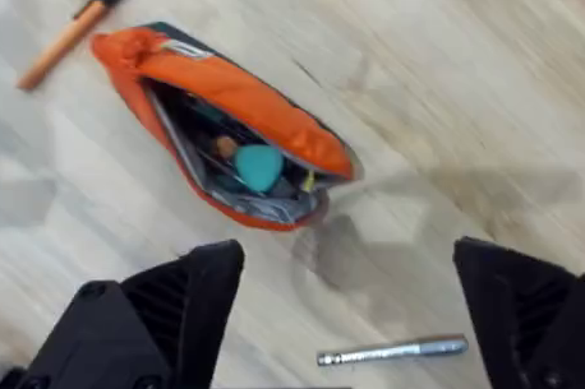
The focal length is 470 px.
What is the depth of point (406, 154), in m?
0.424
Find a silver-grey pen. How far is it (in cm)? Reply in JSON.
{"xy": [446, 344], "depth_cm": 43.2}
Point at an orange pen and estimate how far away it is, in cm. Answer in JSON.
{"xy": [49, 59], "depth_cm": 43.0}
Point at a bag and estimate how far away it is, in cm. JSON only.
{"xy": [261, 157], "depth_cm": 39.6}
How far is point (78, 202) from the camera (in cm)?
44.8
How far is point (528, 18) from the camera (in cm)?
40.6
